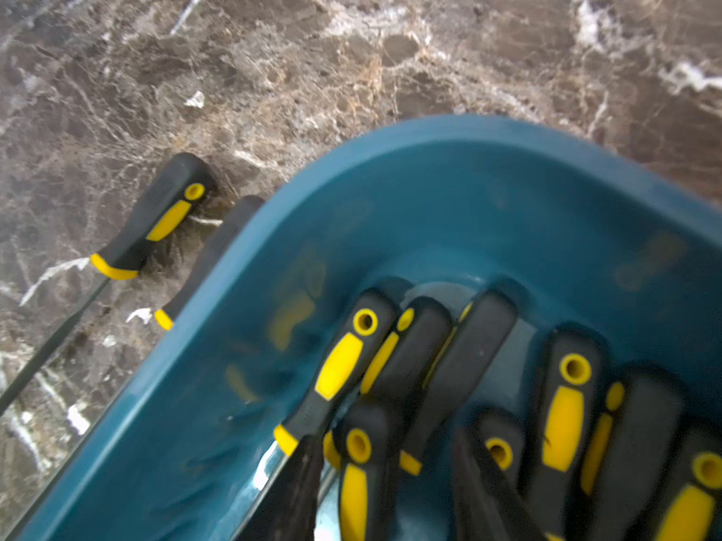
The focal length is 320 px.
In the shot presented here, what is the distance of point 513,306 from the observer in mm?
98

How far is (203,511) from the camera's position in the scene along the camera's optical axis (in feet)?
0.375

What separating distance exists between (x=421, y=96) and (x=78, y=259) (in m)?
0.180

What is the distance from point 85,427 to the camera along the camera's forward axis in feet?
0.481

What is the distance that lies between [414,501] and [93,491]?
0.293 ft

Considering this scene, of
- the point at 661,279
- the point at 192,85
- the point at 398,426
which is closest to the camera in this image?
the point at 661,279

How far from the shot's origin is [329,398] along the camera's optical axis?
0.108 meters

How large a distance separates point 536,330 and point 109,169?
0.692 feet

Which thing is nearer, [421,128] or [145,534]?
[421,128]

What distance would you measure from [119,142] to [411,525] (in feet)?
0.695

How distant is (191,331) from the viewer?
2.61 inches

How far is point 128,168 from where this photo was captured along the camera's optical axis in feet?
0.546

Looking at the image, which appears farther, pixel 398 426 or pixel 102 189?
pixel 102 189

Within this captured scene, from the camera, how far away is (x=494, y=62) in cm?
13.3

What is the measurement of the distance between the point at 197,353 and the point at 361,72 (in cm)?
13.2

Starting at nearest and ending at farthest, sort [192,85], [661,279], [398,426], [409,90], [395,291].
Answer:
[661,279], [398,426], [395,291], [409,90], [192,85]

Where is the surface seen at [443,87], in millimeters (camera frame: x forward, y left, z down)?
(136, -37, -74)

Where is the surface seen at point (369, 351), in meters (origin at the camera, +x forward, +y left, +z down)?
(0.107, -0.003, 0.026)

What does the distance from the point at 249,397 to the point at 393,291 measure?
57 millimetres

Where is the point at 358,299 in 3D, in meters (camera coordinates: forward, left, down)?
(0.111, 0.001, 0.009)

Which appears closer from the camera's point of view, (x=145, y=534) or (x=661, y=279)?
(x=661, y=279)

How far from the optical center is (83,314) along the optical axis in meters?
0.157

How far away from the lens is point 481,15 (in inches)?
5.42
